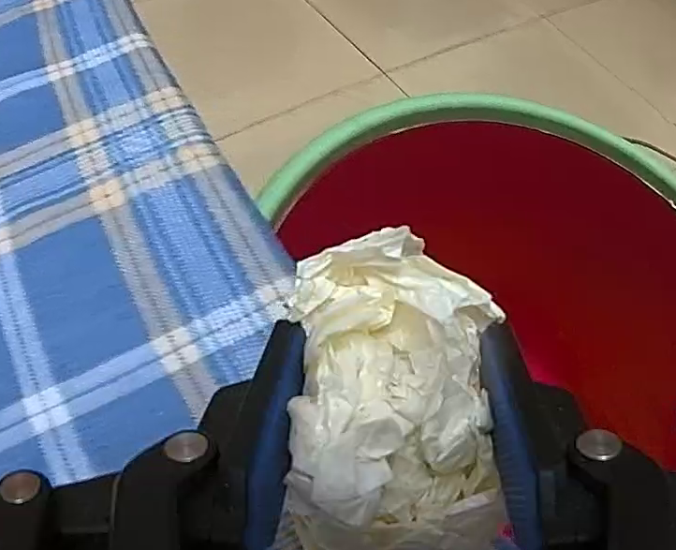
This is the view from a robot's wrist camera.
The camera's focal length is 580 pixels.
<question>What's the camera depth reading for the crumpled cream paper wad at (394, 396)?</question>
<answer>~0.105 meters</answer>
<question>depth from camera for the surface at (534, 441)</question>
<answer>~0.082 meters</answer>
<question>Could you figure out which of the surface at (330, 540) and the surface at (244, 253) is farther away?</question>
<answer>the surface at (244, 253)</answer>
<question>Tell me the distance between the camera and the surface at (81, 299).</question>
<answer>~0.181 meters</answer>
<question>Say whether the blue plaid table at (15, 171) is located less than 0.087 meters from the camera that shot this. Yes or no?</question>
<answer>no</answer>
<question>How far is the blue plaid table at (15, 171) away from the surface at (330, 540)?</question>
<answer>~0.186 meters</answer>
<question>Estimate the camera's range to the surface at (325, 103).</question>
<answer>~1.027 meters</answer>
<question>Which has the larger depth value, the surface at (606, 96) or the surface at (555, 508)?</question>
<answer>the surface at (606, 96)</answer>
